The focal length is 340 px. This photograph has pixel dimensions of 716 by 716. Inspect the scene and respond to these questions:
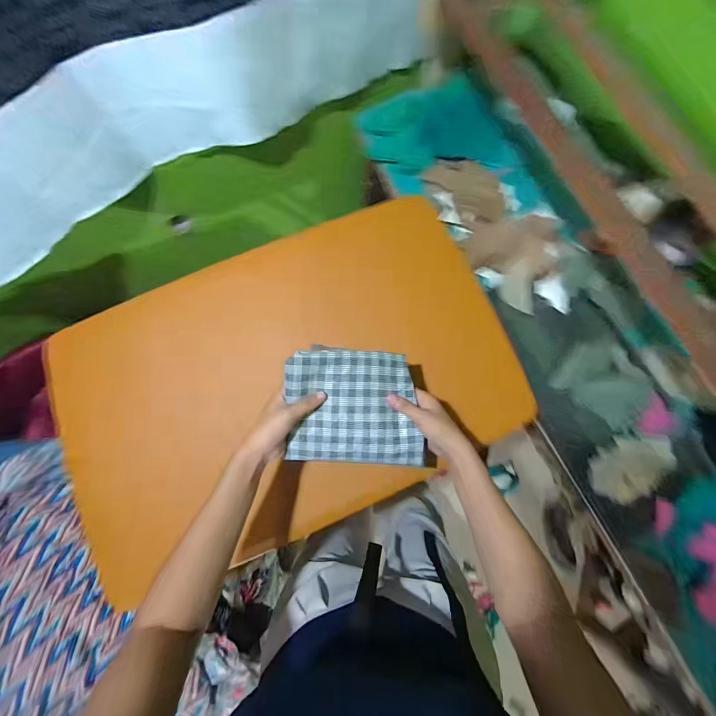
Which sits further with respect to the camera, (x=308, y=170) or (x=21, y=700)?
(x=308, y=170)

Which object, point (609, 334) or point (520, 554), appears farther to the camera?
point (609, 334)

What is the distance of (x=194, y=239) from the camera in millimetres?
1091

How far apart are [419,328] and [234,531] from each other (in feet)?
2.005

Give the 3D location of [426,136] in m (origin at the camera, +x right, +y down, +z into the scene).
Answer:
(0.152, -0.495, 0.764)

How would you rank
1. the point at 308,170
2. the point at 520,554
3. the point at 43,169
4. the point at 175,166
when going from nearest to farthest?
1. the point at 520,554
2. the point at 43,169
3. the point at 175,166
4. the point at 308,170

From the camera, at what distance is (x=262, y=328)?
2.530 feet

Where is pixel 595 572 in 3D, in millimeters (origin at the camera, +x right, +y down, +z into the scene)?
(800, 724, 1157)

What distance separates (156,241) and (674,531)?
140.3cm

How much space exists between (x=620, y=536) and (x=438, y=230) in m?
0.689

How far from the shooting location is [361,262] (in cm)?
81.5

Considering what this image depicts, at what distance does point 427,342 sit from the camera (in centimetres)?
85.4

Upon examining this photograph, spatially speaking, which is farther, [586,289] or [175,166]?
[175,166]

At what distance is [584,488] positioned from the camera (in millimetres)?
646

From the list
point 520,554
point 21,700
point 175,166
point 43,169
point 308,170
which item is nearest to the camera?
point 520,554

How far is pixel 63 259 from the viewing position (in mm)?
804

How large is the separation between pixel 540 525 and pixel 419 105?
4.331 feet

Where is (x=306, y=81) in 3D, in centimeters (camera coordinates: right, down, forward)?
(-10.1, -54.6, 67.7)

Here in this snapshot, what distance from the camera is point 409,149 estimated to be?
79.4 cm

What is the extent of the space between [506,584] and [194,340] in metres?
0.625

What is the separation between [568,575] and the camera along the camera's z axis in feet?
3.914

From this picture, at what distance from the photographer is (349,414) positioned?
449mm

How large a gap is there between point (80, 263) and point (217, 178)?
0.423m
